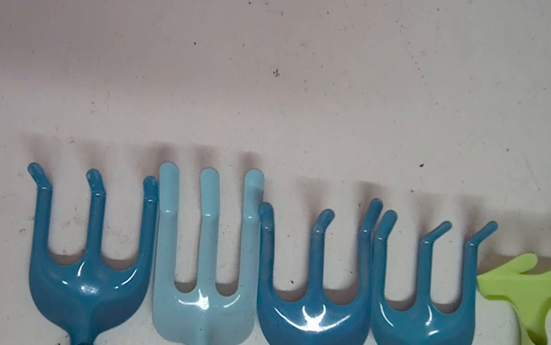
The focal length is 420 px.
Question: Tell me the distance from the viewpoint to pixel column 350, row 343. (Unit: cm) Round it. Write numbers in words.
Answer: Twenty-six centimetres

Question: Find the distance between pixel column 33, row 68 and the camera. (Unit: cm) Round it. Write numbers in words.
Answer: Twenty-three centimetres

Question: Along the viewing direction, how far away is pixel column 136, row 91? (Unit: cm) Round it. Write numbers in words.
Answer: Twenty-five centimetres

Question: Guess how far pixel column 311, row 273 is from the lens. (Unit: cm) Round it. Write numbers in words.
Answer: Twenty-six centimetres

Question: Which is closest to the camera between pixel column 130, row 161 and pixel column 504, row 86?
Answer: Pixel column 130, row 161

